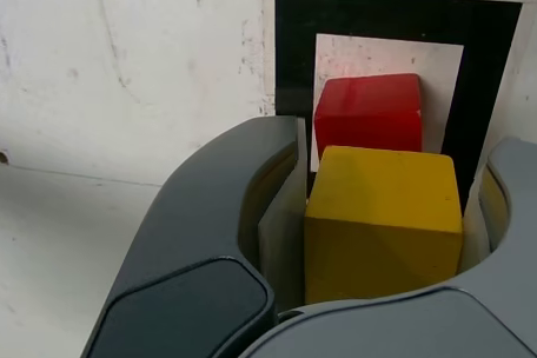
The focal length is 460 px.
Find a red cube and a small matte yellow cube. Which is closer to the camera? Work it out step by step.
Red cube: at (360, 111), depth ≈ 17.1 cm
Small matte yellow cube: at (386, 244), depth ≈ 11.0 cm
Comparison: 11.0 < 17.1
Closer: small matte yellow cube
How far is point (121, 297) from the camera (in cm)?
7.1
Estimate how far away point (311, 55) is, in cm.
20.0
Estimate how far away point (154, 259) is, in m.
0.077
